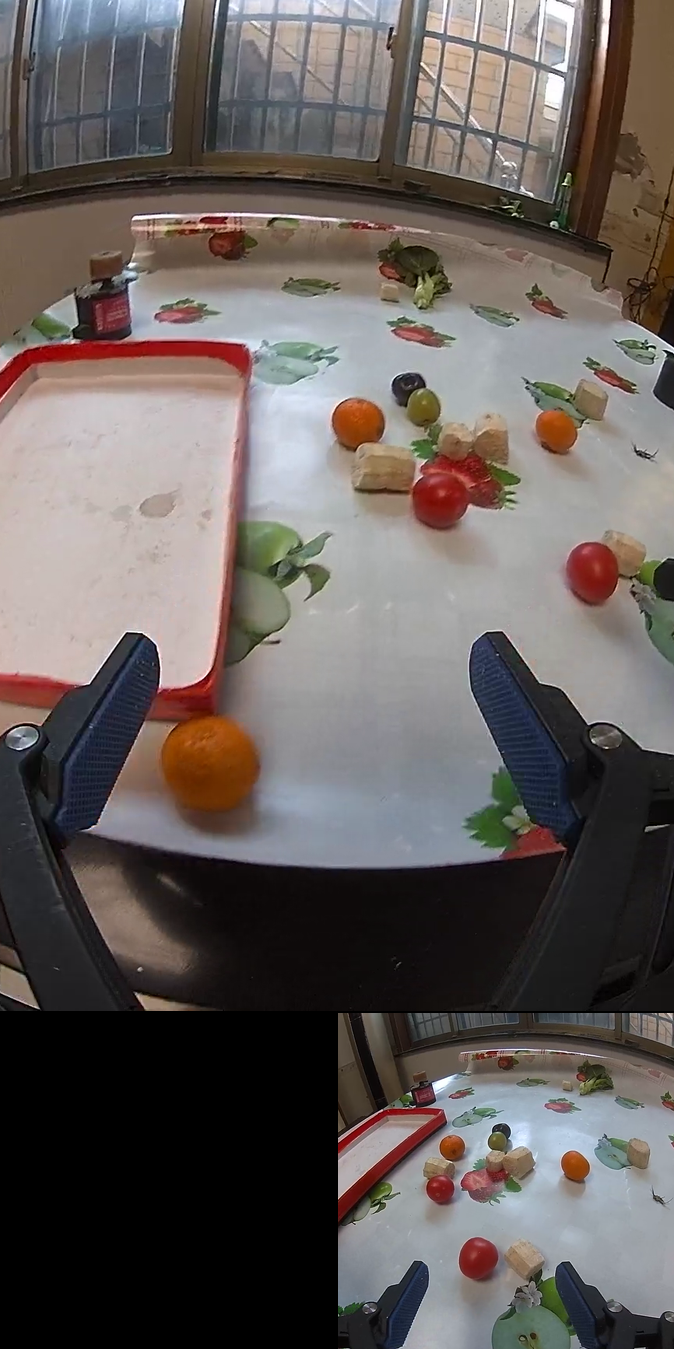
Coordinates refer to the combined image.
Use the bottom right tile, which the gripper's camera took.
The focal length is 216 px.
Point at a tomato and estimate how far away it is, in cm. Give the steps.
Location: (478, 1258)
Endpoints: (468, 1277), (487, 1239)
Size in the image = √((487 − 468)² + (1277 − 1239)²) = 42 px
True size ≈ 3.4 cm
Distance from the camera = focal length × true size / size in the image = 216 × 3.4 / 42 = 17.5 cm
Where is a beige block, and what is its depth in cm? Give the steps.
Location: (525, 1258)
Endpoints: (513, 1270), (535, 1247)
Size in the image = √((535 − 513)² + (1270 − 1247)²) = 32 px
True size ≈ 2.6 cm
Distance from the camera = focal length × true size / size in the image = 216 × 2.6 / 32 = 17.6 cm
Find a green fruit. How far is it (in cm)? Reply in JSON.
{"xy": [497, 1141], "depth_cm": 28.1}
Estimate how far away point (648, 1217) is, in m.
0.190
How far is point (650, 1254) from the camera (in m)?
0.163
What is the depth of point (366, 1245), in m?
0.211
